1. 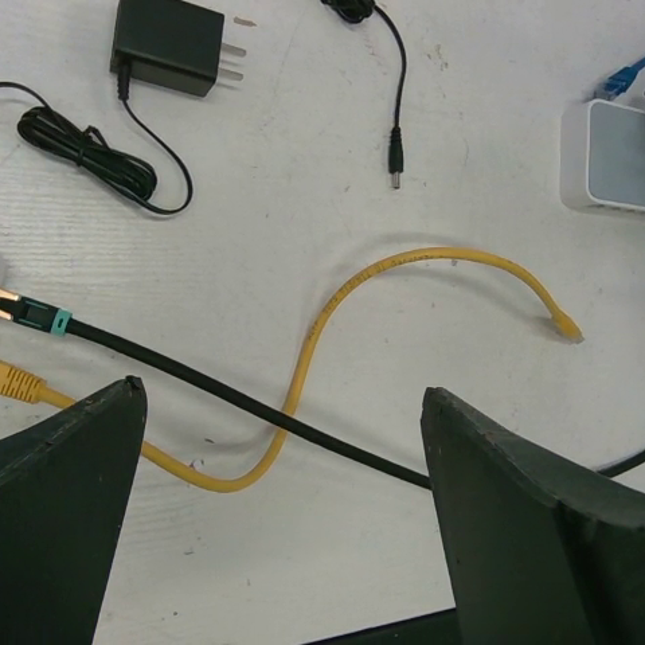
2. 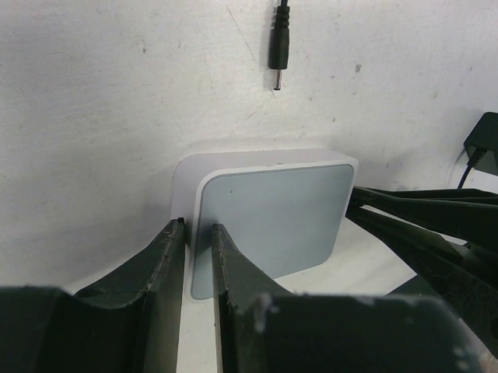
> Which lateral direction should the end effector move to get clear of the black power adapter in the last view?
left
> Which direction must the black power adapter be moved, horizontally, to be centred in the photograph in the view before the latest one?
right
